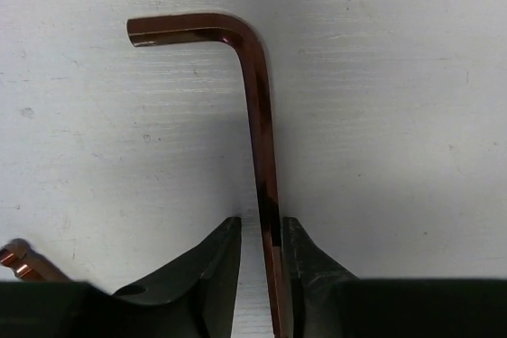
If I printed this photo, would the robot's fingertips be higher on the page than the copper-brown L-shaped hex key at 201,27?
no
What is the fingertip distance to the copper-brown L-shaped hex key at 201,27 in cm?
roughly 7.9 cm
